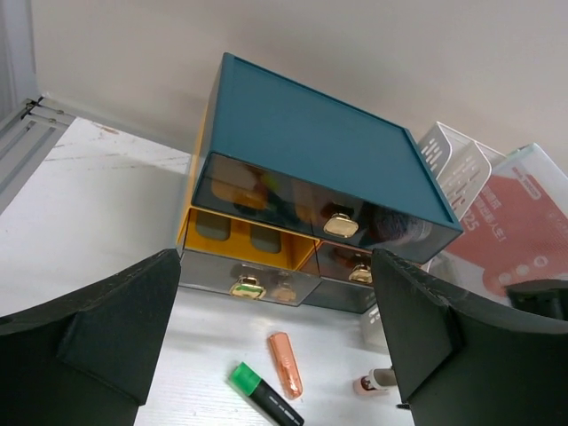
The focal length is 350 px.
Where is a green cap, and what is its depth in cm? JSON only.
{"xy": [243, 377], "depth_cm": 41.7}
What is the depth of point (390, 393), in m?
0.51
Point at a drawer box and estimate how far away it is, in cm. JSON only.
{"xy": [295, 160], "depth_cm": 37.4}
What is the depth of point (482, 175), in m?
0.55
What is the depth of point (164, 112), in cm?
64.6
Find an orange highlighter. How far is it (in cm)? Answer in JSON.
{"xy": [279, 342], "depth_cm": 47.1}
